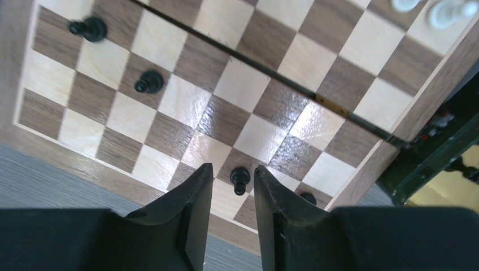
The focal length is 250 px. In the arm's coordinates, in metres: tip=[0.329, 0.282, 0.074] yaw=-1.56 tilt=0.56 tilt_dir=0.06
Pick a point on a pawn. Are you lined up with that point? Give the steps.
Pawn: pixel (446, 11)
Going straight down, the gripper lands at: (233, 147)
Error right in the image ≈ 0.124 m
Error up in the image ≈ 0.091 m
Image right, in the arm's axes = (cos(yaw), sin(yaw)) = (cos(-1.56), sin(-1.56)) = (0.011, -1.000)
Image up, in the arm's axes = (-sin(yaw), cos(yaw)) = (1.000, 0.011)
Move = error right * image right + error up * image up = 0.124 * (0.011, -1.000) + 0.091 * (1.000, 0.011) = (0.092, -0.123) m
New position = tip + move = (0.329, 0.282) + (0.092, -0.123) = (0.421, 0.159) m
Length of the move = sqrt(0.092^2 + (-0.123)^2) = 0.154 m
Lined up (within 0.02 m)? 0.154 >= 0.02, so no
